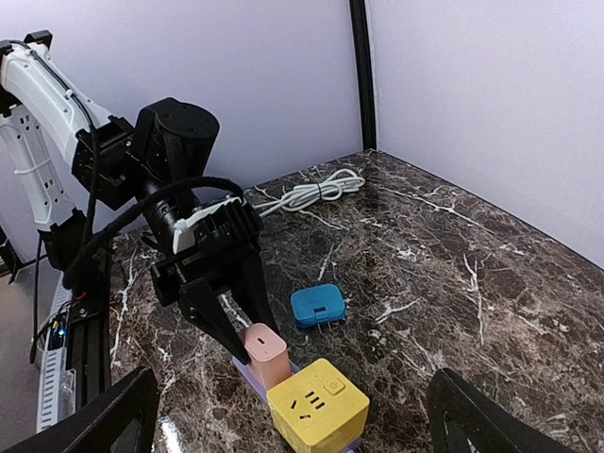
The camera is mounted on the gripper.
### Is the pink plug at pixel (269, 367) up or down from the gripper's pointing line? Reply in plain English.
To aim directly at the pink plug at pixel (269, 367), the end effector must shift, in its own frame, down.

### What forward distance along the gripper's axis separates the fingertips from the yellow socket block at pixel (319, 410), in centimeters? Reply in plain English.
Moving straight along its axis, the tool tip reaches the level of the yellow socket block at pixel (319, 410) after 7.0 cm.

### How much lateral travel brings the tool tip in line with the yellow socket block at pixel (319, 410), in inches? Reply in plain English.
The left-right offset of the yellow socket block at pixel (319, 410) with respect to the end effector is 0.7 in right.

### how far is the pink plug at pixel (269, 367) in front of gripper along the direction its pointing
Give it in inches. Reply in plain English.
Projected onto the approach axis, the distance from the fingertips to the pink plug at pixel (269, 367) comes to 4.0 in.

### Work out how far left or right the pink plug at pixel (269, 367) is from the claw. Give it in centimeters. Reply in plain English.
With respect to the gripper tips, the lateral displacement of the pink plug at pixel (269, 367) is 1.9 cm left.

